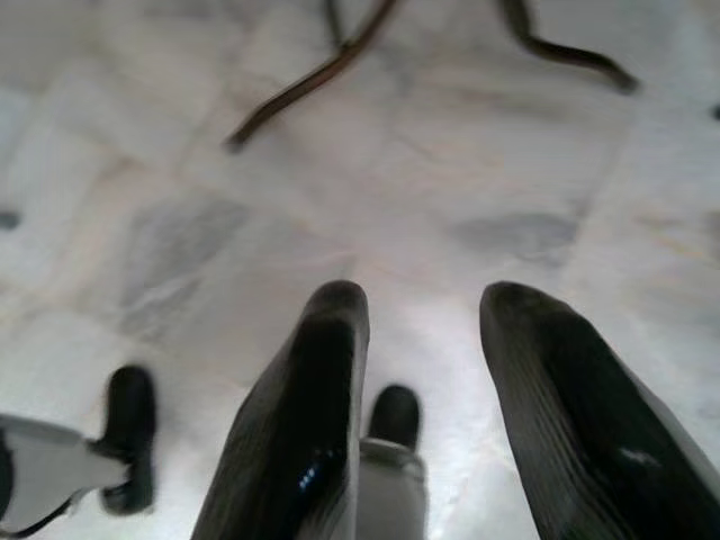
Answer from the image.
Taking depth into account, pixel (117, 107) and pixel (156, 367) are 0.50 m apart.
Measured from the camera, pixel (117, 107) is 0.83 m away.
In this photo, of pixel (51, 500) and pixel (156, 367), the more distant one is pixel (156, 367).
The camera's distance to pixel (79, 162) comes out to 0.80 m.
